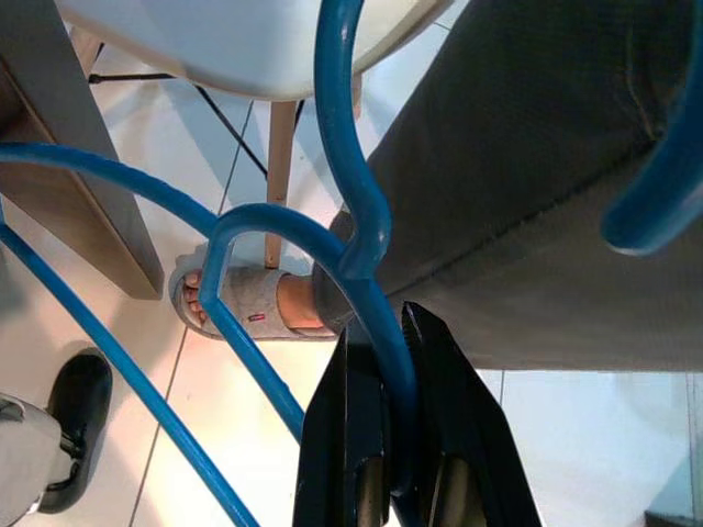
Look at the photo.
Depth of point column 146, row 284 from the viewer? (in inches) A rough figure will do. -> Around 21 in.
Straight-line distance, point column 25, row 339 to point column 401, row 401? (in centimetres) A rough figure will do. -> Approximately 67 cm.
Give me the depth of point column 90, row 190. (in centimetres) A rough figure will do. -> About 25 cm.
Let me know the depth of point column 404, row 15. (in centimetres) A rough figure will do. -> The depth is 28 cm.
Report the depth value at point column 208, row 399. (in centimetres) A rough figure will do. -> Point column 208, row 399 sits about 63 cm away.
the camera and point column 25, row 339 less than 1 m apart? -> yes
